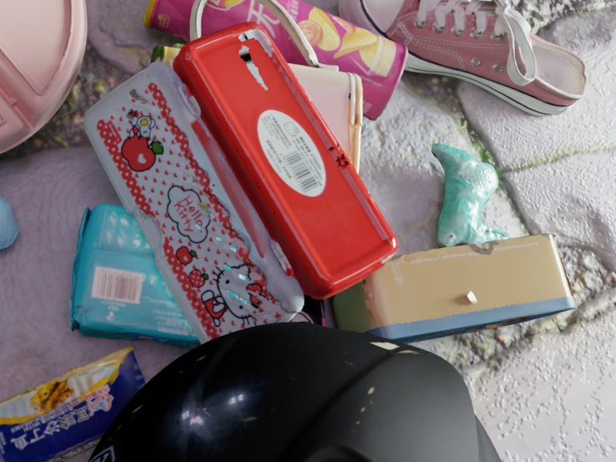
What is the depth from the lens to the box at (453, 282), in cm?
57.5
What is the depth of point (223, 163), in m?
0.49
